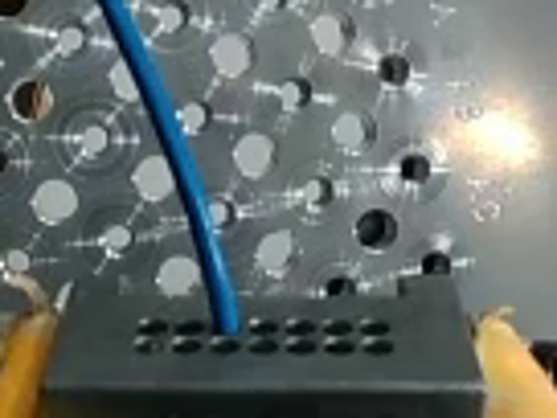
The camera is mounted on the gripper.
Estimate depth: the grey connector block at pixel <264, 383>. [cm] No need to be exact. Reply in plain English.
About 11 centimetres from the camera.
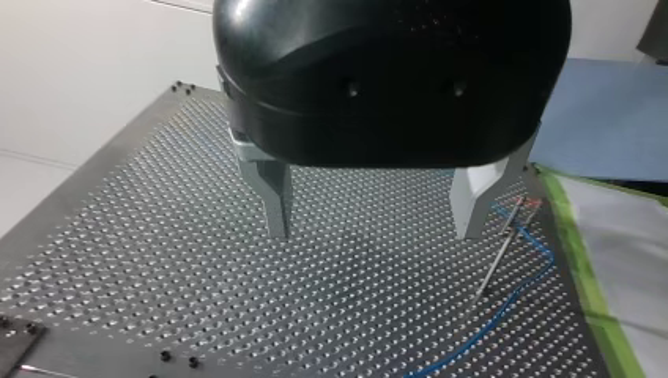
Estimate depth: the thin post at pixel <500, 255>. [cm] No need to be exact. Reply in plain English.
About 65 centimetres from the camera.
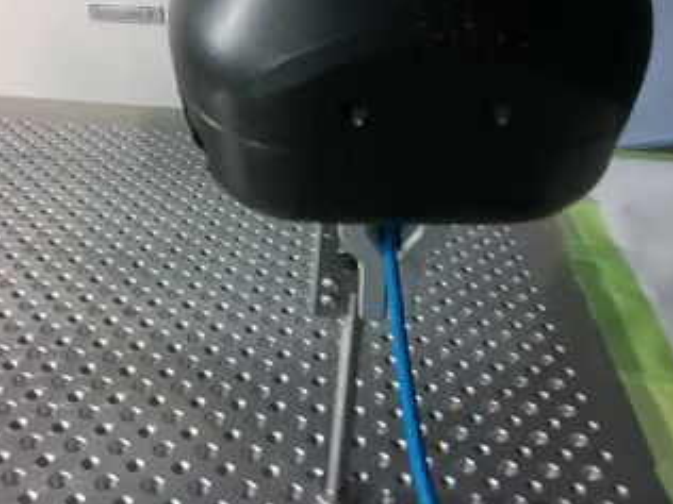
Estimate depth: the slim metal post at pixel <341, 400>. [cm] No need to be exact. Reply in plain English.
About 25 centimetres from the camera.
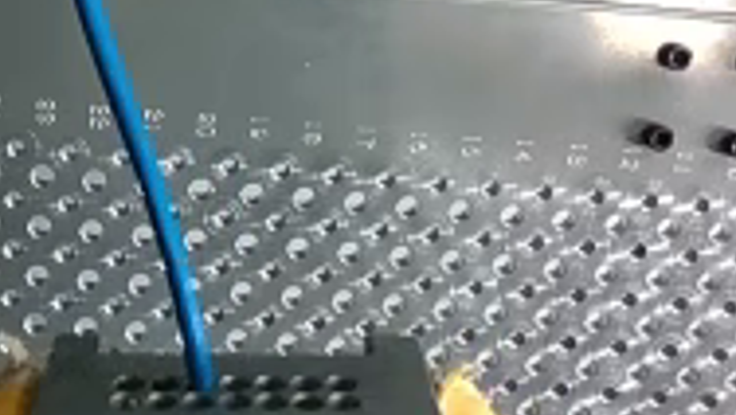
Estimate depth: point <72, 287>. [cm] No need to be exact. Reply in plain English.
About 45 centimetres from the camera.
